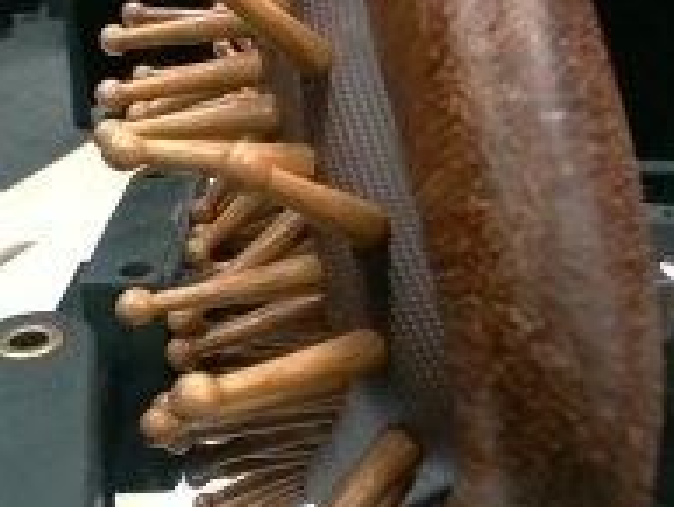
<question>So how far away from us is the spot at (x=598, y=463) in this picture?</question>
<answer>6.1cm.</answer>
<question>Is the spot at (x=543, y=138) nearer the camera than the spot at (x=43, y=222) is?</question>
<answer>Yes.</answer>
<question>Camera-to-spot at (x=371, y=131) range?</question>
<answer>Estimated at 8.0cm.</answer>
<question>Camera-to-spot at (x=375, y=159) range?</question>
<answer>Looks like 7.9cm.</answer>
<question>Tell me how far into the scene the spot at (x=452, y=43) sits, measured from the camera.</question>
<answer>Estimated at 6.3cm.</answer>
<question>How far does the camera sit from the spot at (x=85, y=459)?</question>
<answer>6.1cm from the camera.</answer>
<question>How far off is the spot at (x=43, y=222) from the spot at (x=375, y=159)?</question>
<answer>It's about 56.0cm.</answer>
